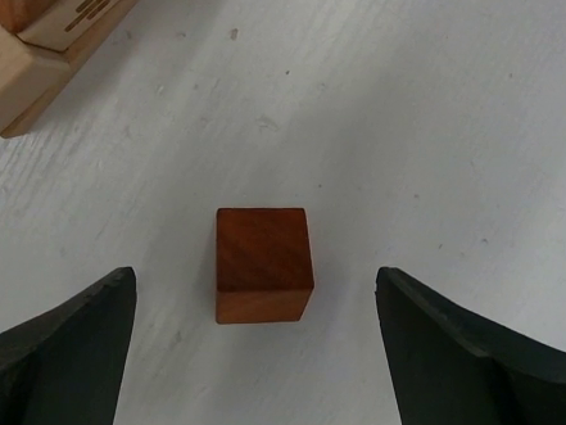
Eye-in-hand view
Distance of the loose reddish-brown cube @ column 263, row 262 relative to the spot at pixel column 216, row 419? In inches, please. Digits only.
2.7
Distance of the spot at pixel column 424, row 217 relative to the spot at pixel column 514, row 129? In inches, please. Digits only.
1.7
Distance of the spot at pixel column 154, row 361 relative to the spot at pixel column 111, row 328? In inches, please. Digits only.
2.2
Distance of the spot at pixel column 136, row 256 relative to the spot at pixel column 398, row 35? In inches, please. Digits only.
4.3
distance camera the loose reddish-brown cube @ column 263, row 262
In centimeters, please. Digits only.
14.8
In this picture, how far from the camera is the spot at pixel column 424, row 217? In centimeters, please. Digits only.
17.4
